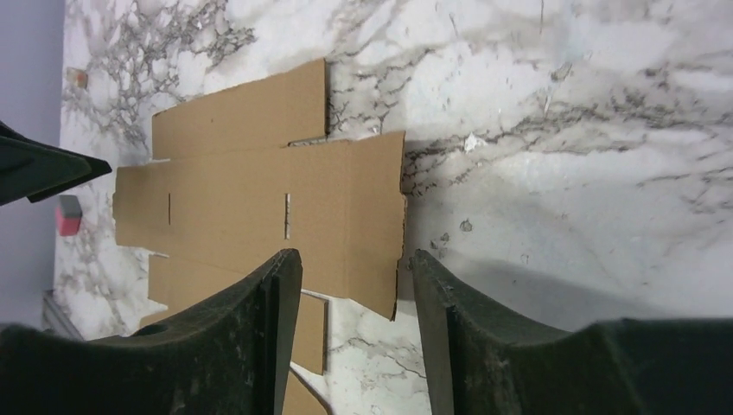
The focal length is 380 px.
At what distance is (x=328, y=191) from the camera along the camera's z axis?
224 mm

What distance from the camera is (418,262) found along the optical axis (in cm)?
13.3

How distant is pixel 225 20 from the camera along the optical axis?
0.297 meters

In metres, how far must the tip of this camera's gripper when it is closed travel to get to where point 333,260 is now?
0.074

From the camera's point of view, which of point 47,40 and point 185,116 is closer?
point 185,116

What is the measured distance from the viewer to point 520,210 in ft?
0.506

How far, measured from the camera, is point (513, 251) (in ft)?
0.511

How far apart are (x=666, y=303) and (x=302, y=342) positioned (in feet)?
0.619

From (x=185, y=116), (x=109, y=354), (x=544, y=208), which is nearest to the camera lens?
(x=109, y=354)

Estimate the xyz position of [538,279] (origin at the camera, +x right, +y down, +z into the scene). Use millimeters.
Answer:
(68, 28, 150)

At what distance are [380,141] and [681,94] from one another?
0.120m

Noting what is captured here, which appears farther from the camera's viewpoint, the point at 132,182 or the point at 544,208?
the point at 132,182

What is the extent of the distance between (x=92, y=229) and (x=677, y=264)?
0.618m

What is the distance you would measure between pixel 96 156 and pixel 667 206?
603 mm

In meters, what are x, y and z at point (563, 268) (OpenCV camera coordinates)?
(0.075, 0.023, 0.144)

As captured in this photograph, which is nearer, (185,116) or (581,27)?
(581,27)

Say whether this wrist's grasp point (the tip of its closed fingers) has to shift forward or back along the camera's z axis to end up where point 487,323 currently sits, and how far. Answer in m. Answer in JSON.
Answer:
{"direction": "back", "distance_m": 0.074}

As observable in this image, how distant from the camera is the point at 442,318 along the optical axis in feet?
0.292

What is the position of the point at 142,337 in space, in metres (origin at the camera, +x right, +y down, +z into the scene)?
(-0.041, 0.023, 0.067)

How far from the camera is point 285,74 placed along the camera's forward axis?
0.247 meters

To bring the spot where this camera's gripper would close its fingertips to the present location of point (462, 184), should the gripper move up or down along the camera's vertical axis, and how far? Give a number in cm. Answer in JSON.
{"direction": "up", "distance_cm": 3.0}

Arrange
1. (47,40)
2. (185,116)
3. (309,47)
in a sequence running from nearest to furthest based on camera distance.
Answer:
(309,47) < (185,116) < (47,40)

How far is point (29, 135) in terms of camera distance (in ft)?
2.067

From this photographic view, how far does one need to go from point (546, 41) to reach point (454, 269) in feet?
0.337

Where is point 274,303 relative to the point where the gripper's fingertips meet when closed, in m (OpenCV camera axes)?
(-0.022, 0.008, -0.040)

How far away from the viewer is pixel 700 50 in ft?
0.391

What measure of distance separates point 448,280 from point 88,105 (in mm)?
610
